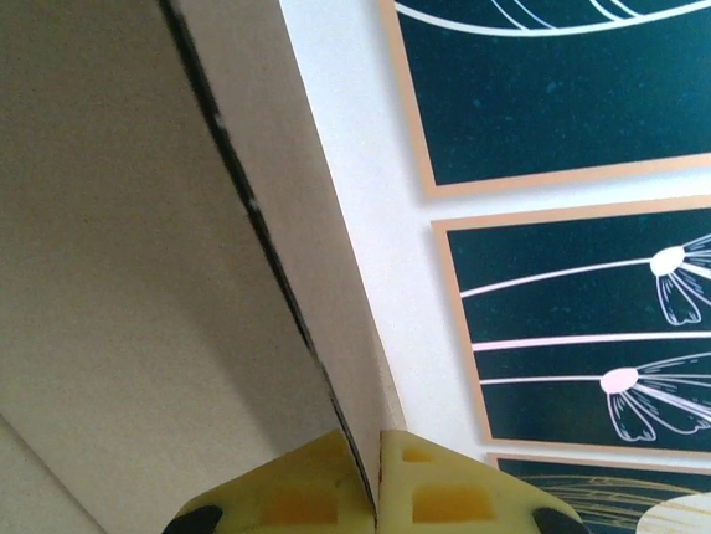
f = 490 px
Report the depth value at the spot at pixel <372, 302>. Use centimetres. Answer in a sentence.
Measured from the camera, the spot at pixel <372, 302> is 48.0 centimetres away.
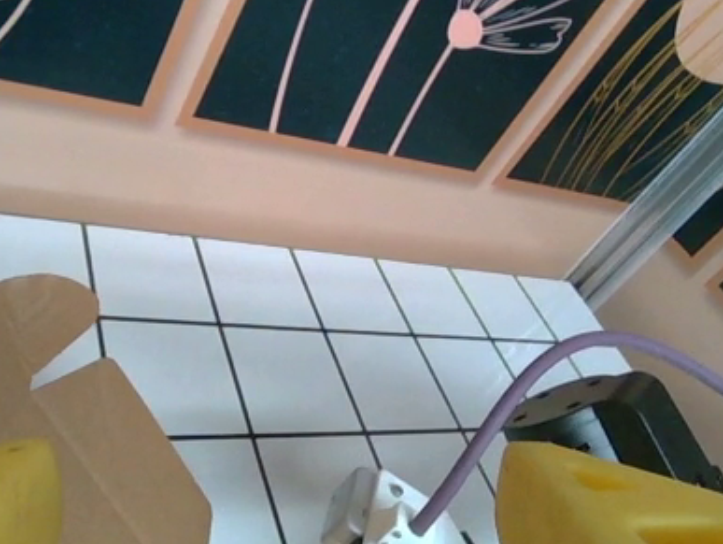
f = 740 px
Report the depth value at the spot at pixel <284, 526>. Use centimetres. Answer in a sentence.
Measured from the camera, the spot at pixel <284, 526> is 49.4 centimetres away.
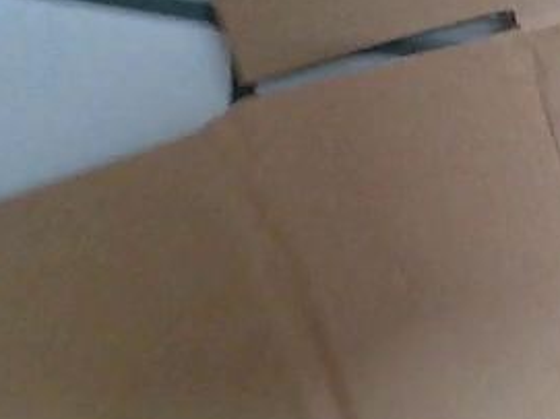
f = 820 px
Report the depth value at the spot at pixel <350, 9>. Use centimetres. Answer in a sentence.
Measured from the camera, the spot at pixel <350, 9> is 13.2 centimetres away.
